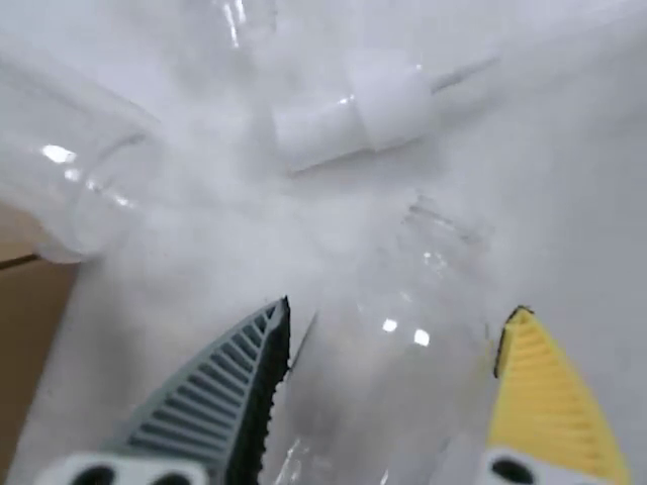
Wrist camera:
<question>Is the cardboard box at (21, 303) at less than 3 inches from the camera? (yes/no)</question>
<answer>No</answer>
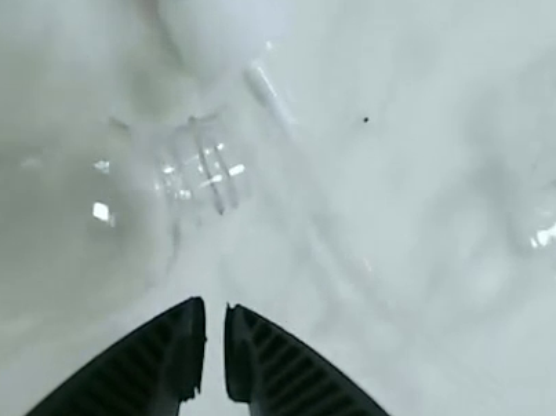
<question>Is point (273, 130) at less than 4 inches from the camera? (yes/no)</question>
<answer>No</answer>
